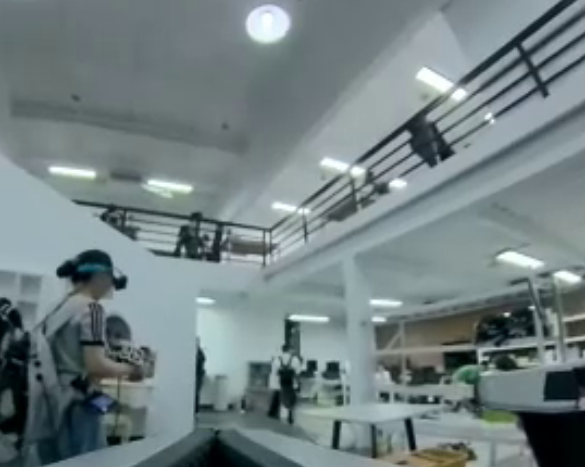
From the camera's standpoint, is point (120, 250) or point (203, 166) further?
point (203, 166)

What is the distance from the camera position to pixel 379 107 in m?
6.37

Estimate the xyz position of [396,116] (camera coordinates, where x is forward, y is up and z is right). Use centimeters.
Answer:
(656.9, 232.2, 211.1)

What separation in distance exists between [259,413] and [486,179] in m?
5.49

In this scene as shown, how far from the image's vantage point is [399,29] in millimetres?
4120

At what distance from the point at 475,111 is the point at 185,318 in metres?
4.07

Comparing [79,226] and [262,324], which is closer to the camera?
[79,226]

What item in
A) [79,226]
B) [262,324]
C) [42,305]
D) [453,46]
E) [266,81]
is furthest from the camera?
[262,324]

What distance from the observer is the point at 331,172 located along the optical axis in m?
8.21

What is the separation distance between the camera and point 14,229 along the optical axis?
2979 mm

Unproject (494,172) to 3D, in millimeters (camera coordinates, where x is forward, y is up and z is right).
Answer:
(2839, 550, 1795)

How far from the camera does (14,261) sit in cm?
285.5

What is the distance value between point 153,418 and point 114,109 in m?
6.02

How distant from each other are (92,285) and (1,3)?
5.68 m

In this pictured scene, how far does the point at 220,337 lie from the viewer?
6.44 meters

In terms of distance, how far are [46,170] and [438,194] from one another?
868.4 centimetres

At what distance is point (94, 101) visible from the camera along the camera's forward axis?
5762mm

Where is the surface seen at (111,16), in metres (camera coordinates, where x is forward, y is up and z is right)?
(4.258, 3.580, -2.640)

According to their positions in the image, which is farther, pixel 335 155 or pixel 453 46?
pixel 335 155

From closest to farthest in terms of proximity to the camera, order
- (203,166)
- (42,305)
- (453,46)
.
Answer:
(42,305) → (453,46) → (203,166)

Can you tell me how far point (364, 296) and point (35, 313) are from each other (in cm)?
393.1

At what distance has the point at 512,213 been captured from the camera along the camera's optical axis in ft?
12.52

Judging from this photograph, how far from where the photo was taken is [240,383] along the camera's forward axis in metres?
6.27
